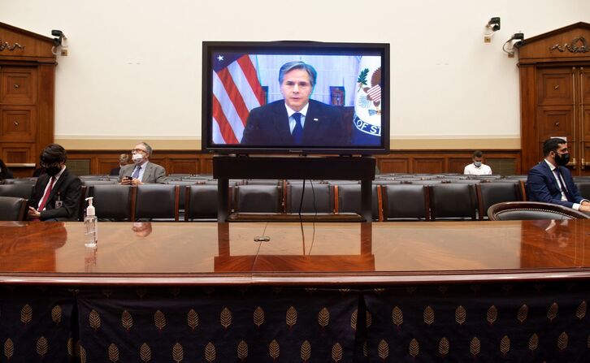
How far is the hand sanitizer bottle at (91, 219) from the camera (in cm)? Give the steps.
Edges: (90, 197), (91, 247)
Real size ≈ 16.8 cm
Size in pixels = √((91 − 90)² + (247 − 197)²) = 50 px
Focal length ≈ 440 px
Distance from the camera = focal length × real size ÷ size in pixels = 440 × 16.8 ÷ 50 = 147.8 cm
